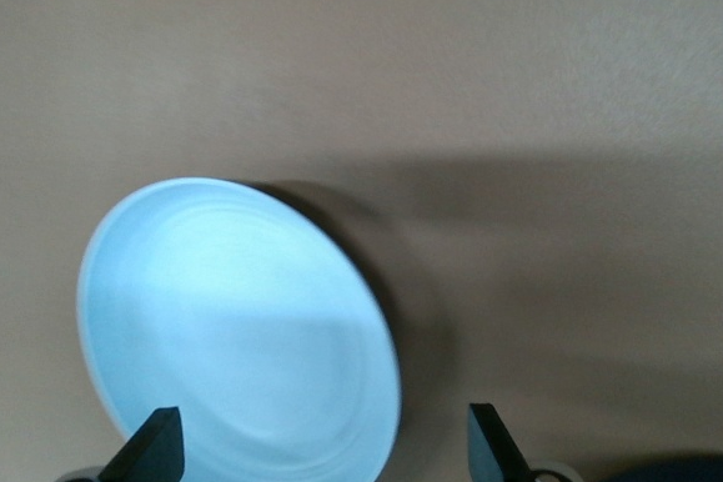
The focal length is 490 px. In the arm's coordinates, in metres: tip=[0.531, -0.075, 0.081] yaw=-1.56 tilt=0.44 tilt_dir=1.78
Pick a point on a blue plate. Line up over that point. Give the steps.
Blue plate: pixel (240, 347)
Where the gripper would land: (407, 325)
Gap right in the picture ≈ -0.101 m
Gap up in the picture ≈ -0.028 m
Picture right, in the arm's axes = (cos(yaw), sin(yaw)) = (cos(-1.56), sin(-1.56)) = (0.011, -1.000)
Picture up, in the arm's axes = (-sin(yaw), cos(yaw)) = (1.000, 0.011)
Move = gap right × picture right + gap up × picture up = -0.101 × (0.011, -1.000) + (-0.028) × (1.000, 0.011) = (-0.029, 0.101) m
New position = tip + move = (0.531, -0.075) + (-0.029, 0.101) = (0.502, 0.026) m
Length of the move = √((-0.029)² + 0.101²) = 0.105 m
Lined up before the move (within 0.02 m)? 0.105 ≥ 0.02, so no
